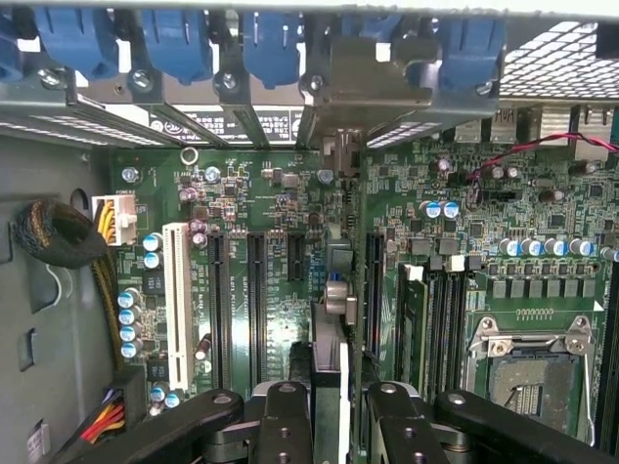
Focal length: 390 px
Operator: How far is the surface at <583, 160> from where the picture was taken? Use a full sentence.
Robot: The surface at <583, 160> is at a depth of 181mm.
Operator: How far into the scene is the surface at <110, 421>, counting from the camera? Use a full sentence.
Robot: From where the picture was taken, the surface at <110, 421> is about 179mm away.
Operator: Judging from the image, how far is the motherboard seen at <270, 192> from the surface at <410, 371>? Use a full sentence.
Robot: The vector from the motherboard seen at <270, 192> to the surface at <410, 371> has a length of 120mm.
Operator: Would the surface at <27, 71> be more than 200mm from the camera in this shot? Answer yes or no.
Robot: no
Operator: How far from the camera would you say the motherboard seen at <270, 192> is? Use a full sentence.
Robot: Relative to the camera, the motherboard seen at <270, 192> sits at a depth of 202mm.
Operator: What's the depth of the surface at <554, 224> in this frame? Use a full sentence.
Robot: In this image, the depth of the surface at <554, 224> is roughly 211mm.
Operator: How far is the surface at <506, 243> from where the picture was taken? Use a full sentence.
Robot: The distance between the lens and the surface at <506, 243> is 207mm.
